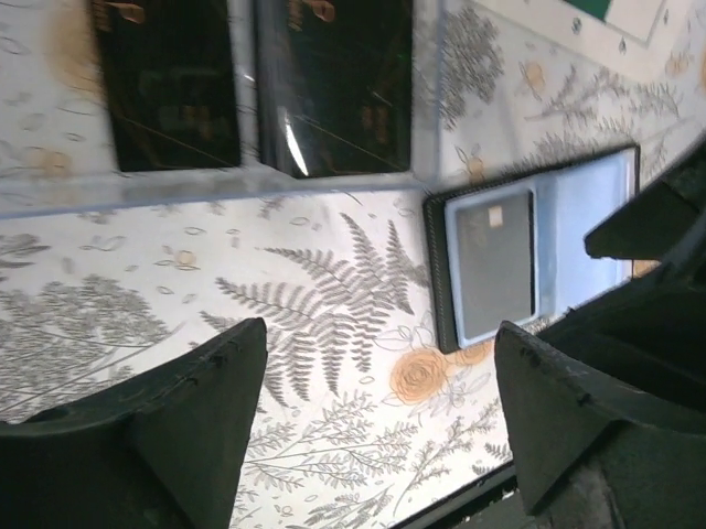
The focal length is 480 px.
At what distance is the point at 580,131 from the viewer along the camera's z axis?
0.282 m

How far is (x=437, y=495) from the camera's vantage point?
1.127 feet

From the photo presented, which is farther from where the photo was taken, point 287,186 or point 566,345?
point 287,186

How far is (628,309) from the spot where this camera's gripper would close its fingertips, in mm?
85

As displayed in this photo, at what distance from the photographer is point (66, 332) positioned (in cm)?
23.1

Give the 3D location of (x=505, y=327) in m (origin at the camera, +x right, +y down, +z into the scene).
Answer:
(0.045, 0.019, 0.136)

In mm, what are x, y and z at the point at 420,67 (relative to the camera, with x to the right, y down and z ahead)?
(35, -100, 240)

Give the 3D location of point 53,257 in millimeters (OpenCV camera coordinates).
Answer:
(-133, -3, 219)

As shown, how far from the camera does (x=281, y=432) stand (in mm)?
285

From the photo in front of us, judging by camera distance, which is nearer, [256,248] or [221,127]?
[221,127]

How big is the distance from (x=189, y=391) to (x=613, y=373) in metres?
0.153

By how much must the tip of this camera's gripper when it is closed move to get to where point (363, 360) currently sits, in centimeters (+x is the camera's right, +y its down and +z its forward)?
(-0.1, 3.8, 13.7)

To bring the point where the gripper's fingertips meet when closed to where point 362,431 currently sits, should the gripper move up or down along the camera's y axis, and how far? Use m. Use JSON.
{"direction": "down", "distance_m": 0.087}

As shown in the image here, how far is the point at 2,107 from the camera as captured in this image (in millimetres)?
197

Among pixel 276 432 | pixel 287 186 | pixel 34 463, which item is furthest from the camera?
pixel 276 432

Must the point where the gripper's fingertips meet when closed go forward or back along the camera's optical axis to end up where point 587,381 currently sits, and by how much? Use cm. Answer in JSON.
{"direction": "back", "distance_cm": 5.9}

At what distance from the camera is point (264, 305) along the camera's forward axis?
10.10 inches

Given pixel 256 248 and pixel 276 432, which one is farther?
pixel 276 432

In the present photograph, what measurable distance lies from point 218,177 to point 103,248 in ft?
0.201

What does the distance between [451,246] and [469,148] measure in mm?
56

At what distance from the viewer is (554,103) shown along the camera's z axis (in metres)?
0.271

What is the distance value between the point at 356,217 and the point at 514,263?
0.344 feet

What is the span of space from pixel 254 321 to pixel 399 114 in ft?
0.359

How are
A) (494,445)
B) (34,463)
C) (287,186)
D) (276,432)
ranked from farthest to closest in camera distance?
(494,445)
(276,432)
(287,186)
(34,463)

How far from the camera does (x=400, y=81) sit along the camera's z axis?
0.636ft

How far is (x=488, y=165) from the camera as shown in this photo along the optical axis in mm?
270

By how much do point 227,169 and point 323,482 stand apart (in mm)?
206
